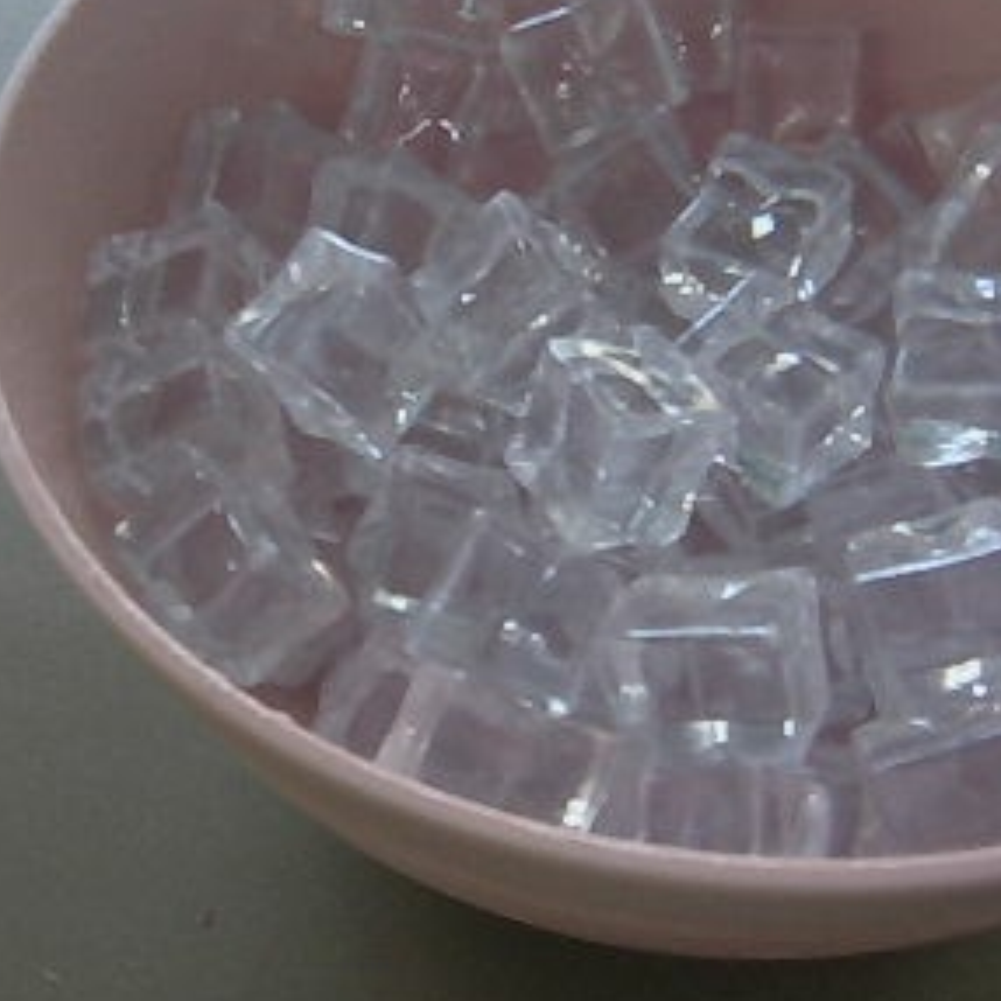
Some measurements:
Query: How much distance separates the camera from the ice @ (330, 323) in centimetres? Roughly is fine.
Result: 23
Query: Verify: width of the ice @ (330, 323) > 1 centimetre? True or false?
Result: True.
